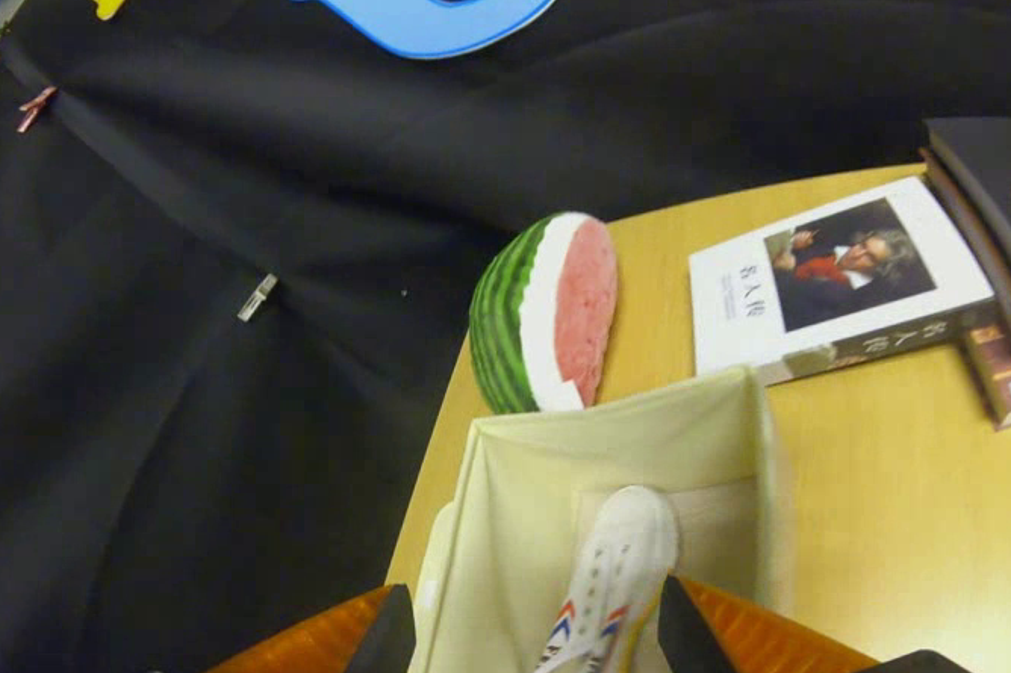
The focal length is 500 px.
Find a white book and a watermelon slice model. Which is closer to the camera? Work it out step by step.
White book: at (840, 285), depth ≈ 35.3 cm
Watermelon slice model: at (545, 315), depth ≈ 46.1 cm
Compare the depths: 35.3 < 46.1
Answer: white book
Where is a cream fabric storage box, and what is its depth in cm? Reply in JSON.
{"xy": [522, 466], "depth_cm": 37.6}
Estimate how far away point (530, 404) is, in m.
0.47
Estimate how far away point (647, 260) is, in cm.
60.6
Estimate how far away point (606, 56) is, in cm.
48.8
